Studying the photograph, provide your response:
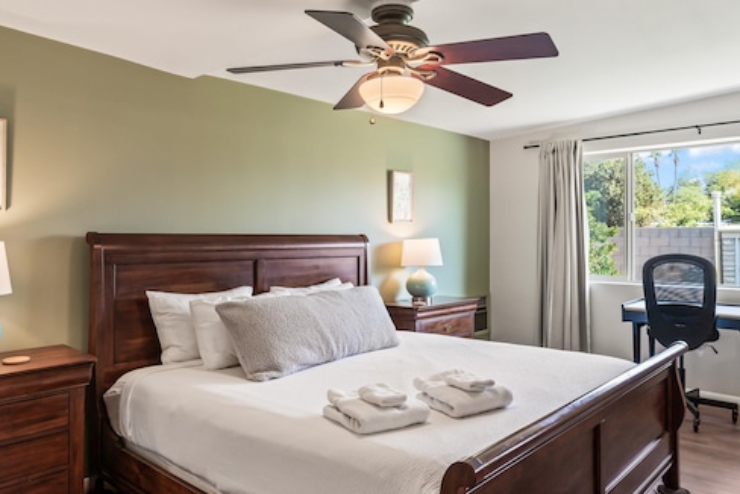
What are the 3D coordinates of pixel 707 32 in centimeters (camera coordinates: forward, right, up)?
(304, 182, 116)

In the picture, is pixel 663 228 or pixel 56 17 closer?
pixel 56 17

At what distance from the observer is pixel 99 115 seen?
3.04 meters

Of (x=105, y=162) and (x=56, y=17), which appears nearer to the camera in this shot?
(x=56, y=17)

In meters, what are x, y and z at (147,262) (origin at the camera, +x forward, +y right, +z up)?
(3.13, -1.22, -0.09)

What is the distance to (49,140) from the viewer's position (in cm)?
285

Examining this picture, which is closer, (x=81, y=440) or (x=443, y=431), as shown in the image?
(x=443, y=431)

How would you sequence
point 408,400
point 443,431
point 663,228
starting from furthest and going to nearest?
point 663,228 → point 408,400 → point 443,431

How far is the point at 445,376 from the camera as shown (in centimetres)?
231

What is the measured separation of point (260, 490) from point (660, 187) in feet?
14.6

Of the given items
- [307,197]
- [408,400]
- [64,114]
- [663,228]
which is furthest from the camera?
[663,228]

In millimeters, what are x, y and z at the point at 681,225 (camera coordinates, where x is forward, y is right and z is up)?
(4890, 2675, 192)

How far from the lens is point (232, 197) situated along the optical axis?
369cm

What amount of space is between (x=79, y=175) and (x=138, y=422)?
131 cm

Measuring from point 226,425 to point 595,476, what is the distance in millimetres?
1431

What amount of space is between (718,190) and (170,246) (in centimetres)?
429

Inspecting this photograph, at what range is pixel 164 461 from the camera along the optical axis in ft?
8.23

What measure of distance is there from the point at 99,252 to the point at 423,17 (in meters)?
2.01

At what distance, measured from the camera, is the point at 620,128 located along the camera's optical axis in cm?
505

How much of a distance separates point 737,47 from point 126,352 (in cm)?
387

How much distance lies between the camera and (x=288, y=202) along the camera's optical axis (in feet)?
13.2

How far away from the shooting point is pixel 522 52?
2.12 meters

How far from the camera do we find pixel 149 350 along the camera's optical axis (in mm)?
3131
